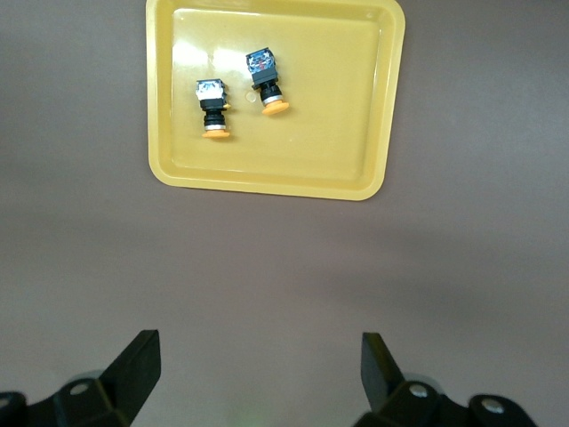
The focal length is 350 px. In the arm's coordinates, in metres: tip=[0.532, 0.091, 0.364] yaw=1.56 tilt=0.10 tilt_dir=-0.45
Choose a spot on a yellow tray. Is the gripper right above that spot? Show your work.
Yellow tray: at (336, 48)
Spot straight below the gripper: (287, 204)
Gap right in the image: about 0.069 m
Gap up in the image: about 0.217 m
Image right, in the arm's axes = (cos(yaw), sin(yaw)) = (cos(1.56), sin(1.56)) = (0.011, 1.000)
Image up, in the arm's axes = (-sin(yaw), cos(yaw)) = (-1.000, 0.011)
Move = gap right * image right + gap up * image up = 0.069 * (0.011, 1.000) + 0.217 * (-1.000, 0.011) = (-0.216, 0.071) m
Goal = tip + move = (0.532, 0.091) + (-0.216, 0.071) = (0.316, 0.162) m
Length of the move = sqrt((-0.216)^2 + 0.071^2) = 0.227 m
Lined up (within 0.02 m)? 0.227 >= 0.02, so no
